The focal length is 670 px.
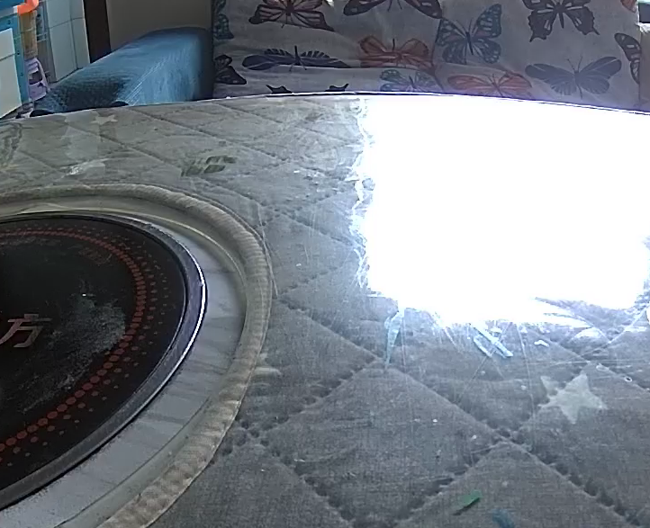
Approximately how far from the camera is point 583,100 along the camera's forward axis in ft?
5.500

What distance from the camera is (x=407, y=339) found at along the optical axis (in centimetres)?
23.3

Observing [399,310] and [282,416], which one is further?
[399,310]

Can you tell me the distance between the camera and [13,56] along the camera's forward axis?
10.487 ft

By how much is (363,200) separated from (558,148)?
167 millimetres

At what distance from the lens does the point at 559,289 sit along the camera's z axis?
263 mm

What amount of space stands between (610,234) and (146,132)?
326 mm

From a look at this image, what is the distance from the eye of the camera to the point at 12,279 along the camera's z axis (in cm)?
29.0

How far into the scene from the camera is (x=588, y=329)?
23.7 centimetres

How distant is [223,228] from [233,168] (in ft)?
0.278

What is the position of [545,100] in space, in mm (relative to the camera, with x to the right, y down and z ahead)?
(573, -450, 1678)

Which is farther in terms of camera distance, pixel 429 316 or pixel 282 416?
pixel 429 316

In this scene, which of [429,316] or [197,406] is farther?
[429,316]

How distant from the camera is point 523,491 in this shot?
16.8cm

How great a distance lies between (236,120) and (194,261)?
222mm

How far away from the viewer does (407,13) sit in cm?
166.7

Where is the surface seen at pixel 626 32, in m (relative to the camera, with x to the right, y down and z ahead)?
(0.806, -0.665, 1.631)

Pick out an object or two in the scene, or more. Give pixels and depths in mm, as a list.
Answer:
- round black cooktop [46, 373]: 224 mm
